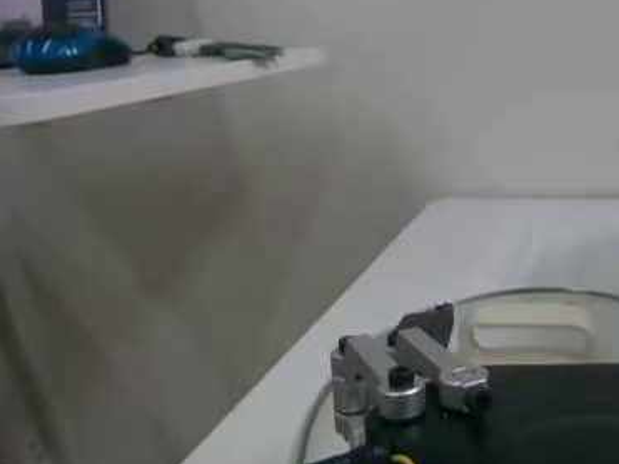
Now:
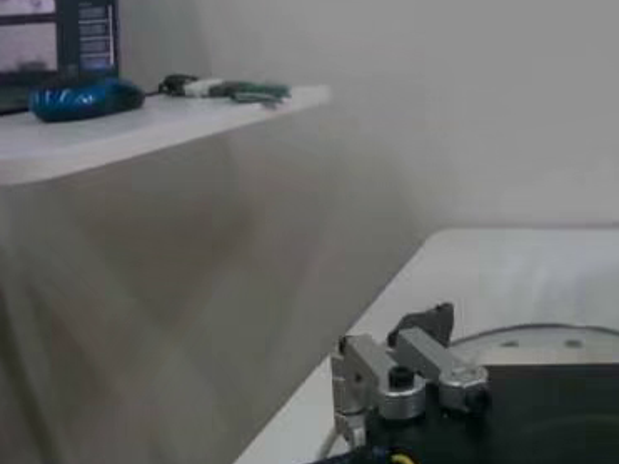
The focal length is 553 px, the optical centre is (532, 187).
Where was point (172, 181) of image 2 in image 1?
[164, 147]
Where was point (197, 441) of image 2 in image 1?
[192, 411]
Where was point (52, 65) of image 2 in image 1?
[37, 23]
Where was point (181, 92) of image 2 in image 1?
[170, 52]
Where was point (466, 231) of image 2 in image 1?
[462, 200]
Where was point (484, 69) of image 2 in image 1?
[482, 34]
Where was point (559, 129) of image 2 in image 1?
[558, 97]
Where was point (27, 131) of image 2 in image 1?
[11, 79]
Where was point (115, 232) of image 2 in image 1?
[107, 200]
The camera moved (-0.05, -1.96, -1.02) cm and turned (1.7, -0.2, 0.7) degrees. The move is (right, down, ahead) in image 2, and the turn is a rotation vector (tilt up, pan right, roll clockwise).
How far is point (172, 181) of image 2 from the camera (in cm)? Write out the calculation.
In image 1: (164, 147)
Lens distortion: small
With the camera's turn undone = (164, 147) rotated by (-1.7, 0.2, -0.7) degrees = (167, 168)
Parallax in y = 168 - 181 = -13 px
Pixels from centre = 168 - 187 = -19 px
Depth = (focal length * move down - pixels from centre * move ahead) / parallax = (553 * (-1.96) - (-19) * (-1.02)) / (-13) = (-1083.88 - 19.38) / (-13) = -1103.26 / (-13) = 84.9 cm
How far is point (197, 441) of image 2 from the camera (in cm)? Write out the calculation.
In image 1: (192, 411)
Lens distortion: small
With the camera's turn undone = (192, 411) rotated by (-1.7, 0.2, -0.7) degrees = (193, 434)
Parallax in y = 434 - 441 = -7 px, too small to triangulate
Depth by eye ≈ 99.0 cm
